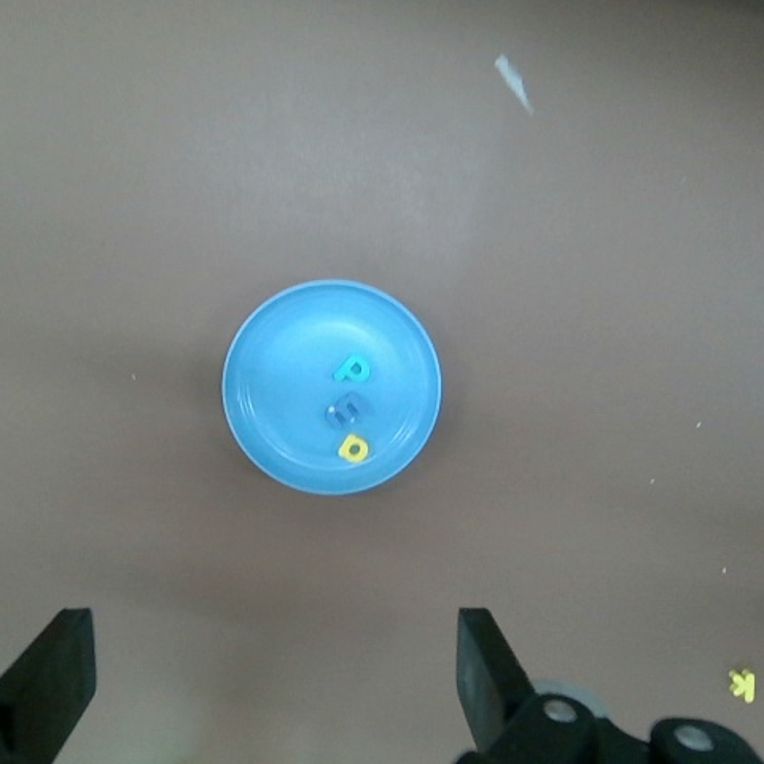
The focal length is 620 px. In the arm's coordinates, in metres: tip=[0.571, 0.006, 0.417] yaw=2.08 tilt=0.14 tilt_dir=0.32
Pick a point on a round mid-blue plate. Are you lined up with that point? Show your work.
Round mid-blue plate: pixel (331, 370)
Spot straight below the gripper: (317, 354)
Offset right in the picture ≈ 0.013 m
Offset up in the picture ≈ -0.015 m
Picture right, in the arm's axes = (cos(yaw), sin(yaw)) = (cos(2.08), sin(2.08)) = (-0.487, 0.873)
Picture up, in the arm's axes = (-sin(yaw), cos(yaw)) = (-0.873, -0.487)
Move = offset right * picture right + offset up * picture up = 0.013 * (-0.487, 0.873) + (-0.015) * (-0.873, -0.487) = (0.007, 0.019) m
Target = tip + move = (0.571, 0.006) + (0.007, 0.019) = (0.578, 0.025) m
Length of the move = sqrt(0.007^2 + 0.019^2) = 0.02025 m
Lined up (within 0.02 m)? 0.02025 >= 0.02, so no
